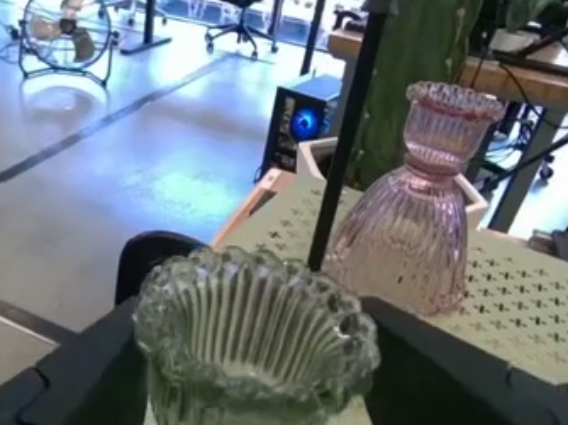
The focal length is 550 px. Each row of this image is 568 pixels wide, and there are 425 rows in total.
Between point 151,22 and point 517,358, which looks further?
point 151,22

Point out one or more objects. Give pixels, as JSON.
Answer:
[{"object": "pale green glass holder", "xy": [243, 378]}]

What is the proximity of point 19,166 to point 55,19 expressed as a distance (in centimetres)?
145.5

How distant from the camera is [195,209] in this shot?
85.96 inches

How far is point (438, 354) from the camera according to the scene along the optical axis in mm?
82

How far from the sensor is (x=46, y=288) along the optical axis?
159.1 cm

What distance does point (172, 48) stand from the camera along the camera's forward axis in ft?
14.119

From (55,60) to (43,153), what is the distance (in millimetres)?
1242

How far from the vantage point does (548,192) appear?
281.4cm

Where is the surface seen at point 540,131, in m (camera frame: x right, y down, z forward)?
(0.721, -0.230, 1.688)

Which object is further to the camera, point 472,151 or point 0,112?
point 0,112

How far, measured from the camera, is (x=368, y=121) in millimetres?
401

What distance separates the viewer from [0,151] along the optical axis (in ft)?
7.558

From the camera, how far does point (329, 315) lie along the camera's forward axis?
0.319 ft

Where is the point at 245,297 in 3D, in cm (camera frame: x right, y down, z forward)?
(-0.7, 1.6, 10.1)

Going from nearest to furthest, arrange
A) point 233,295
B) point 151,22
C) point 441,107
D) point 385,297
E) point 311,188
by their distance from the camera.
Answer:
point 233,295 < point 441,107 < point 385,297 < point 311,188 < point 151,22

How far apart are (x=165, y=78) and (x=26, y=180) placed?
1.677 m

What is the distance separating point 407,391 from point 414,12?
1.034ft
